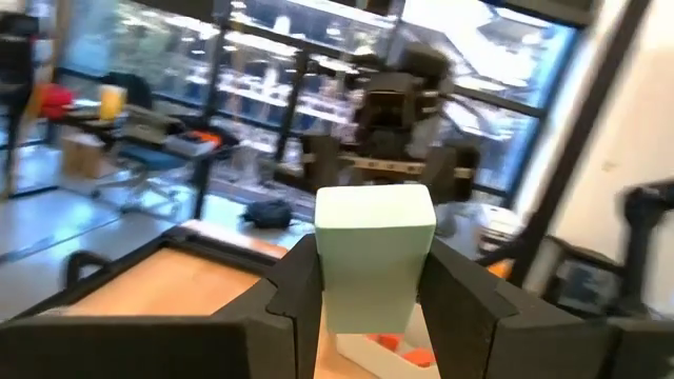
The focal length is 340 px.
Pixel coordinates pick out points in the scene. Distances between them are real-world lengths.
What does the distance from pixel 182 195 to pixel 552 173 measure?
10.392ft

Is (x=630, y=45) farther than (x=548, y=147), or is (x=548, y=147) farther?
(x=548, y=147)

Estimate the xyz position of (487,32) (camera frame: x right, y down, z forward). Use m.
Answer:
(1.344, -1.472, 3.093)

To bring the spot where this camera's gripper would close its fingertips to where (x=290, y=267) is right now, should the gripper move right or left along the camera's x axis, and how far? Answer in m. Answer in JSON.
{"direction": "left", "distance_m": 0.022}

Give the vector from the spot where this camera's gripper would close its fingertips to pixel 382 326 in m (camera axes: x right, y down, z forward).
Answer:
(0.005, 0.027, 0.007)

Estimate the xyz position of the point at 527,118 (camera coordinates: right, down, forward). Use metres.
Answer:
(1.788, -0.712, 3.238)

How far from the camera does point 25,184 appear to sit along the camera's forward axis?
8.704ft

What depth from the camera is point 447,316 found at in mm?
79

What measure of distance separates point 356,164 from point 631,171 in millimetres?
3181

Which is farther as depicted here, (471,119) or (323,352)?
(471,119)

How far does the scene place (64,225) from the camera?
233.3 centimetres

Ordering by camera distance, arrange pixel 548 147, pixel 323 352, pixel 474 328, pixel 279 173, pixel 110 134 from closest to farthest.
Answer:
pixel 474 328 → pixel 323 352 → pixel 279 173 → pixel 110 134 → pixel 548 147

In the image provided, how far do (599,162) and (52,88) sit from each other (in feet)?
12.467

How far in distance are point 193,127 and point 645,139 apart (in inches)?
129.11

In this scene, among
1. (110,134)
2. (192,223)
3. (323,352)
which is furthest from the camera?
(110,134)

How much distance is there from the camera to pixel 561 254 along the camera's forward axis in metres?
3.067

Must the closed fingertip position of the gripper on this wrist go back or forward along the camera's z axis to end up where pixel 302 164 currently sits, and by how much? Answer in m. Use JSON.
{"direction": "forward", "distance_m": 0.273}

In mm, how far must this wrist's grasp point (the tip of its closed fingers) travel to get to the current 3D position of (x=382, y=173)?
260

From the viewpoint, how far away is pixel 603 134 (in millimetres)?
2596

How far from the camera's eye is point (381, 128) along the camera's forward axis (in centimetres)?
35.9

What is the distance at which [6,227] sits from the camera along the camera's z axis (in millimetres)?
2125

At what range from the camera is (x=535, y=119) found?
3227 millimetres

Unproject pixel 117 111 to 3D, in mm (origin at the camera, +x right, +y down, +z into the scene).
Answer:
(-1361, -499, 2061)

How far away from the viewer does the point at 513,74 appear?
124.27 inches

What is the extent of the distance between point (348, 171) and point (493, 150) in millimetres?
3352

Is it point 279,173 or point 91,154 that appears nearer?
point 279,173

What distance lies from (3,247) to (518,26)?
4.143 metres
